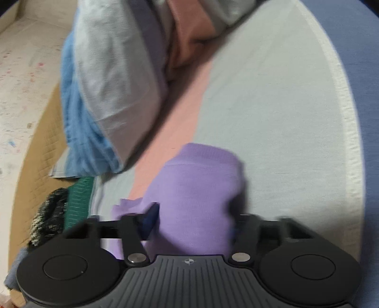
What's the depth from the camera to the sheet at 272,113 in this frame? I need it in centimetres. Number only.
12.4
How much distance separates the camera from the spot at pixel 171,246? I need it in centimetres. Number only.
9.0
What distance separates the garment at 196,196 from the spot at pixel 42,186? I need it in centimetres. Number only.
115.2
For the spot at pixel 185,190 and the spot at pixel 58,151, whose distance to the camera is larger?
spot at pixel 58,151
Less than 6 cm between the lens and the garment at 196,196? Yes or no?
no
